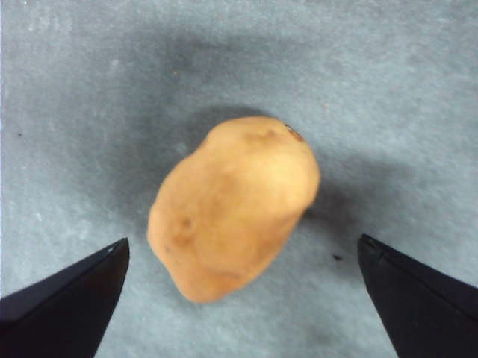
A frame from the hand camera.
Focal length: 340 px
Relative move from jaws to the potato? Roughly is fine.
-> 5 millimetres to the left, 13 millimetres up, 11 millimetres forward
